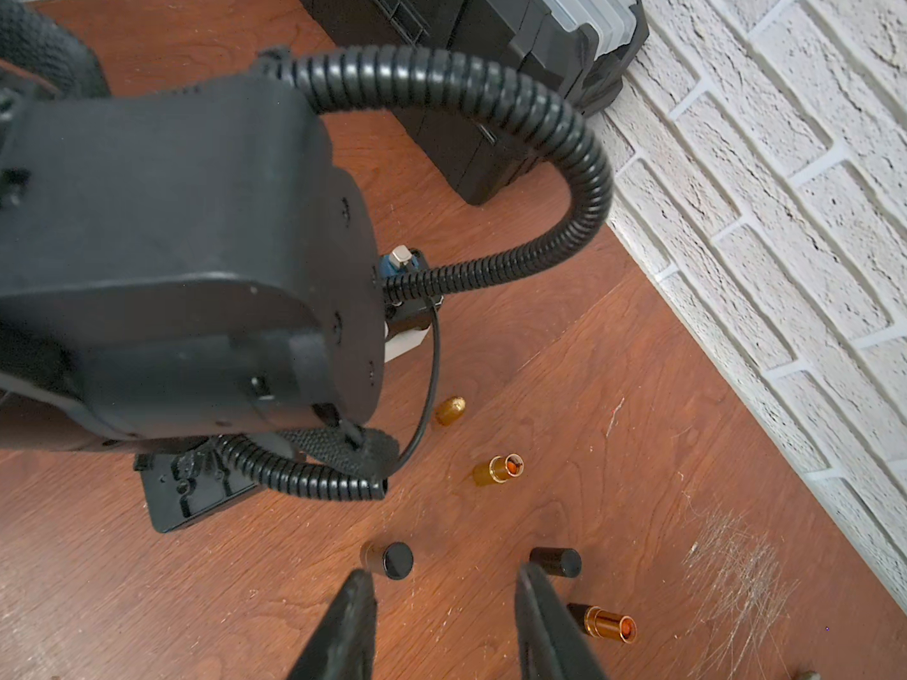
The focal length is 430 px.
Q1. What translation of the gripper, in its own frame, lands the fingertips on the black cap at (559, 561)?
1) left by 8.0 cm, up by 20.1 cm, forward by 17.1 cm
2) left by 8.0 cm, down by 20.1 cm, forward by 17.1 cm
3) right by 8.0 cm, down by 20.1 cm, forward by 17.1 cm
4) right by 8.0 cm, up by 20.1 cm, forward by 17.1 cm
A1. 3) right by 8.0 cm, down by 20.1 cm, forward by 17.1 cm

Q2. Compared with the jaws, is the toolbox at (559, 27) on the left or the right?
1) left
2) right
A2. 2) right

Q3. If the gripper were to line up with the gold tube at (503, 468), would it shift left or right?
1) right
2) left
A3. 1) right

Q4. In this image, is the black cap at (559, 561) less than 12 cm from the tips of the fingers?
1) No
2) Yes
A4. 1) No

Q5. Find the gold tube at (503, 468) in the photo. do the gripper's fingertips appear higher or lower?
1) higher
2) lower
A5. 2) lower

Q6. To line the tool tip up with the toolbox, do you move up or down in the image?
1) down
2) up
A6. 2) up

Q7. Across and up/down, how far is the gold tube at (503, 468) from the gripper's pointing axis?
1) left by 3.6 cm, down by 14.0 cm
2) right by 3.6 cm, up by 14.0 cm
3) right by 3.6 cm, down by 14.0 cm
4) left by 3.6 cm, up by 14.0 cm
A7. 3) right by 3.6 cm, down by 14.0 cm

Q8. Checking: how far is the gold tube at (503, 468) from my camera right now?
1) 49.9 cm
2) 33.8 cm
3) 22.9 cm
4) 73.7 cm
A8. 2) 33.8 cm

